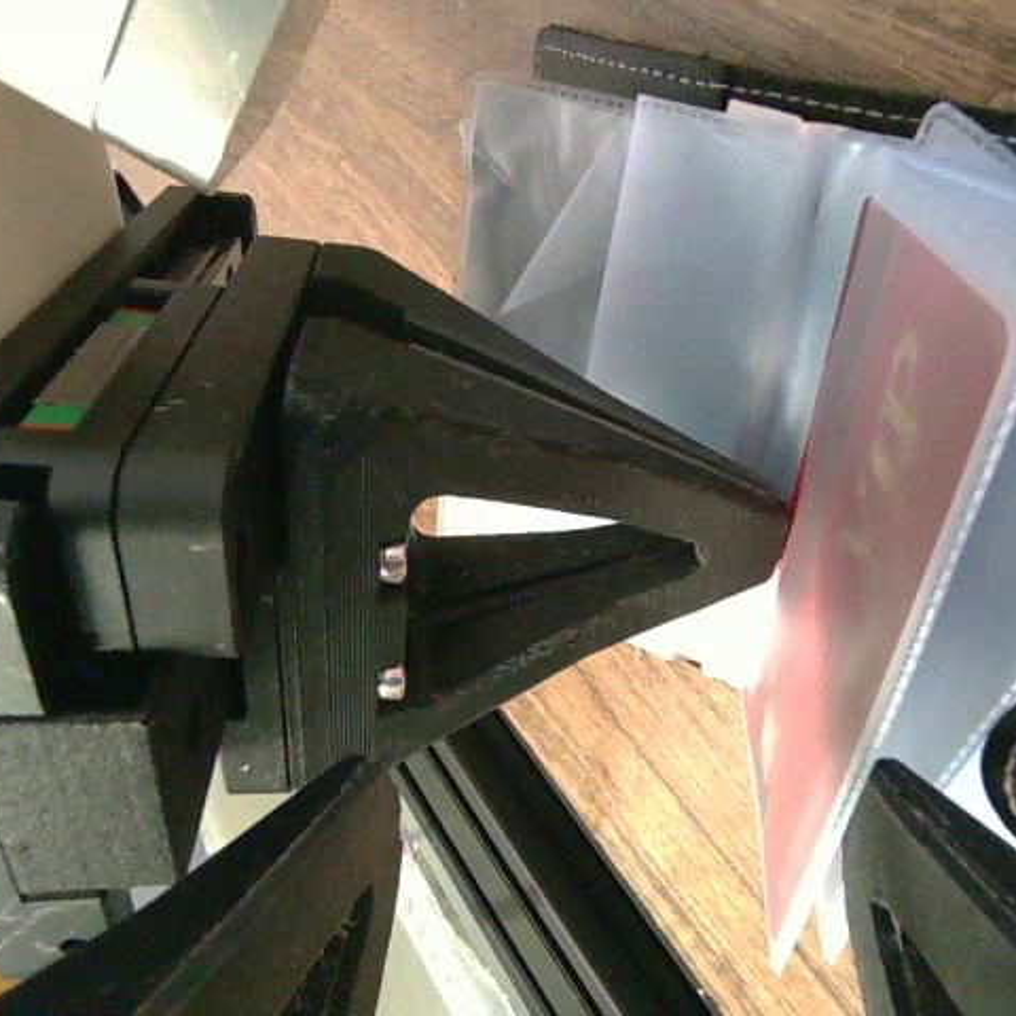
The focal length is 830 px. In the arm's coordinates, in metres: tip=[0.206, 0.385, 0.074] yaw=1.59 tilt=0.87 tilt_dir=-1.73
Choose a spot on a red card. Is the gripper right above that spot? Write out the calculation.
Red card: pixel (919, 343)
Going straight down, the gripper lands at: (788, 714)
Gap right in the image ≈ 0.015 m
Gap up in the image ≈ 0.052 m
Image right, in the arm's axes = (cos(yaw), sin(yaw)) = (cos(1.59), sin(1.59)) = (-0.019, 1.000)
Image up, in the arm's axes = (-sin(yaw), cos(yaw)) = (-1.000, -0.019)
Move = gap right * image right + gap up * image up = 0.015 * (-0.019, 1.000) + 0.052 * (-1.000, -0.019) = (-0.052, 0.014) m
New position = tip + move = (0.206, 0.385) + (-0.052, 0.014) = (0.154, 0.399) m
Distance to move = sqrt((-0.052)^2 + 0.014^2) = 0.054 m
Lined up (within 0.02 m)? 0.054 >= 0.02, so no
